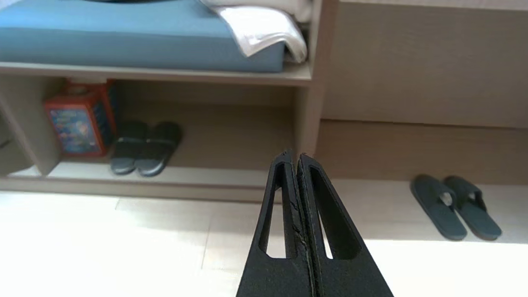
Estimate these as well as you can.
The depth of the slipper near (435, 196) is 100.9 centimetres.
